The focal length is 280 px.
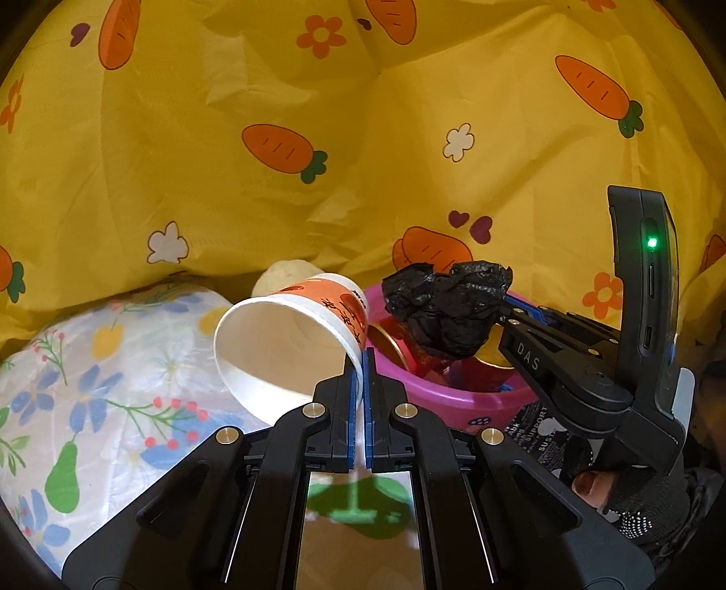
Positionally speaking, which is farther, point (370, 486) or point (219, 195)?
point (219, 195)

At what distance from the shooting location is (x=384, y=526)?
0.149m

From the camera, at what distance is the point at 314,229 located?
55.3 centimetres

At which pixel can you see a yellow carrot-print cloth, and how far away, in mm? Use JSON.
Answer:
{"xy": [363, 136], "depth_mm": 484}

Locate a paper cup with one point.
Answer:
[289,345]

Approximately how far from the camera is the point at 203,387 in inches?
9.47

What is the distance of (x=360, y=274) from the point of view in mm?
594

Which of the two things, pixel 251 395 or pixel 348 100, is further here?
pixel 348 100

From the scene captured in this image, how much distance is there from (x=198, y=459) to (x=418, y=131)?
52.3 centimetres

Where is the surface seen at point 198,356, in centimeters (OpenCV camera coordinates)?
(-18.4, 7.6, 27.2)

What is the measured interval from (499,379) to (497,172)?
0.311 metres

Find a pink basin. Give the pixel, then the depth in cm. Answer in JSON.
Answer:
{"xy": [453, 399], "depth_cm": 17.8}

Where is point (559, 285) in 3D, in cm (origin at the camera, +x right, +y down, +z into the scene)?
(33.8, -0.7, 37.8)

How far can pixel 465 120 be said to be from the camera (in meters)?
0.372

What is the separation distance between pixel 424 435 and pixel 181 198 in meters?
0.385

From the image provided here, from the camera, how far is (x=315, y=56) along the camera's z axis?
0.336m

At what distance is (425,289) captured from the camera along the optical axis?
200 mm

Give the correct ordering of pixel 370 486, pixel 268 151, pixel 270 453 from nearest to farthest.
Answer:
1. pixel 270 453
2. pixel 370 486
3. pixel 268 151

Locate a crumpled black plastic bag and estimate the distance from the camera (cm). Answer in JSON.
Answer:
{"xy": [448, 309], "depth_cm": 18.9}

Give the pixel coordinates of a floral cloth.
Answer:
(105, 385)

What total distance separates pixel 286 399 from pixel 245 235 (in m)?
0.358

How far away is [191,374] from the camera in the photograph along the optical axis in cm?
24.9
